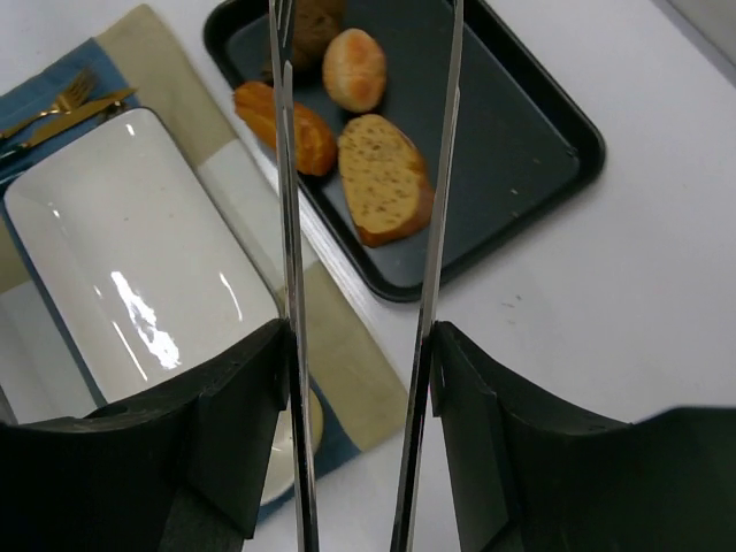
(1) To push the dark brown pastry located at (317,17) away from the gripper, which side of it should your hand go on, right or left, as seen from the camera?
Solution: Right.
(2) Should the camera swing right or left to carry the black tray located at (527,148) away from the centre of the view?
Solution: Left.
